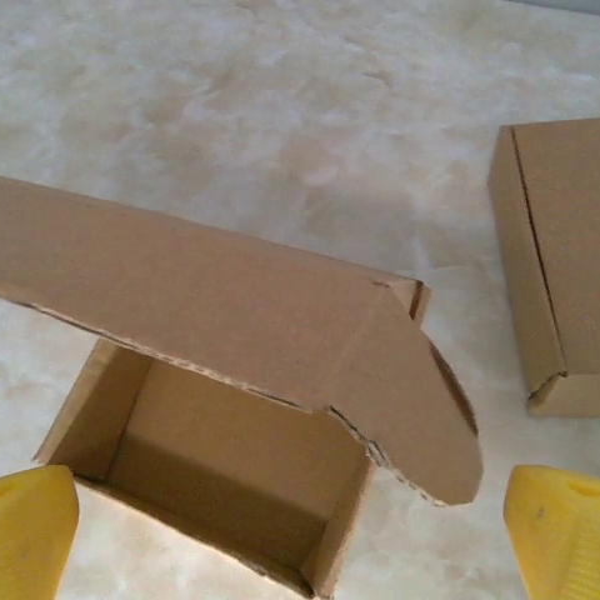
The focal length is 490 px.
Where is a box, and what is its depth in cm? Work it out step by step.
Pixel: (590, 196)
Edge pixels: (588, 120), (588, 416)
Apparent span = 416 - 120 = 296 px
Physical span ~ 16.5 cm
Distance = focal length * physical span / apparent span = 490 * 16.5 / 296 = 27.3 cm
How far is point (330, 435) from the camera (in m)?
0.273
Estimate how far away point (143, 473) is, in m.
0.279
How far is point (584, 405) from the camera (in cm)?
24.6
